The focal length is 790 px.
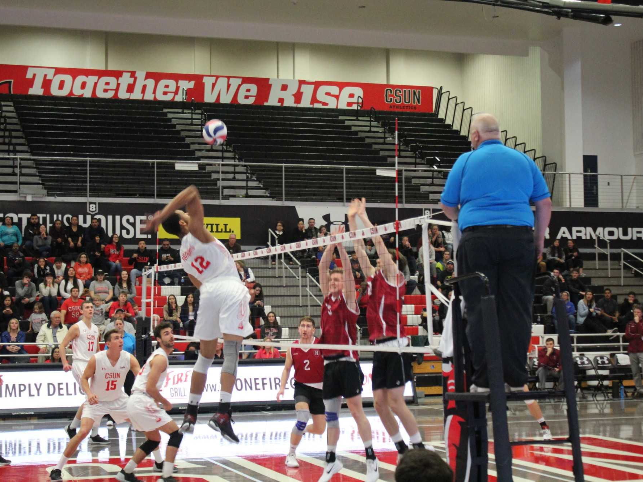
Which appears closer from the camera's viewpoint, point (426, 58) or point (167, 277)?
point (167, 277)

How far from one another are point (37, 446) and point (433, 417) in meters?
6.78

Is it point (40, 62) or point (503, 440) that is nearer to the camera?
point (503, 440)

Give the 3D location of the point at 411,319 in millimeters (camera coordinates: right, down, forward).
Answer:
(1905, 1661, 16815)

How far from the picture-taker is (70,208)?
20.9 meters

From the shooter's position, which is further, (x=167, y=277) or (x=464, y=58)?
(x=464, y=58)

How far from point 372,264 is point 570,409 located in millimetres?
15493

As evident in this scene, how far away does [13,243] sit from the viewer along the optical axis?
19145mm

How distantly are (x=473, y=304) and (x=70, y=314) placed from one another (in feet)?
43.8

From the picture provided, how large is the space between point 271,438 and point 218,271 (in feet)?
18.1

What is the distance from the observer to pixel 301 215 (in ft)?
73.8

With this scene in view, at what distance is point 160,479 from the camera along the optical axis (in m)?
8.16

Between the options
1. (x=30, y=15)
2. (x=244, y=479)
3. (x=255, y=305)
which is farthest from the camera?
(x=30, y=15)

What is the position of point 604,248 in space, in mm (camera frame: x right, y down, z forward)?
(8932, 229, 25118)

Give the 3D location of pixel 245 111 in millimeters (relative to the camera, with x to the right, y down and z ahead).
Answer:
(-2778, -4720, 28818)

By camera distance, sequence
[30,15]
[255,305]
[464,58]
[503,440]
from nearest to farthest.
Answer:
[503,440], [255,305], [30,15], [464,58]

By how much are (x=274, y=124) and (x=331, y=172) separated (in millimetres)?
5518

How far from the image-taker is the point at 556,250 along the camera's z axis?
880 inches

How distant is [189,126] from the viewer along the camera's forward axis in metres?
27.8

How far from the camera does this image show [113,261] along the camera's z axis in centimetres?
1909

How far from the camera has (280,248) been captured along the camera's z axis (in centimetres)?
952

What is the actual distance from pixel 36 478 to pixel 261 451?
120 inches

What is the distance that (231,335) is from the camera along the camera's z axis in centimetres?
713
